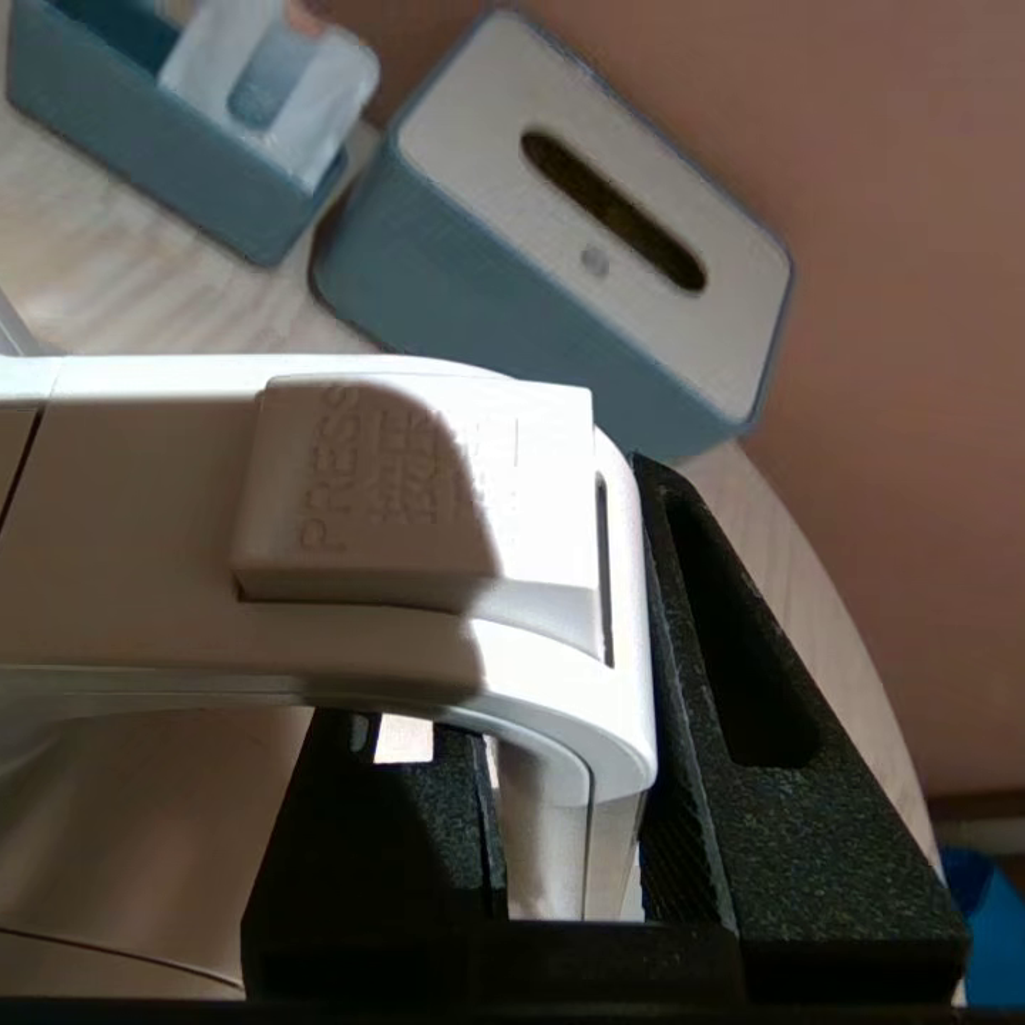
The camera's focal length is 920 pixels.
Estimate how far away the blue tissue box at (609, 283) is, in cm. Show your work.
True size: about 17.2 cm
Edge pixels: (386, 137), (766, 385)
Size in the image = sqrt((766 - 386)^2 + (385 - 137)^2) = 454 px
Distance from the camera = focal length * true size / size in the image = 920 * 17.2 / 454 = 34.9 cm
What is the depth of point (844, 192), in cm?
39.4
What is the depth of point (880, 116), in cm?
36.4
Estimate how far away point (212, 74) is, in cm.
35.2
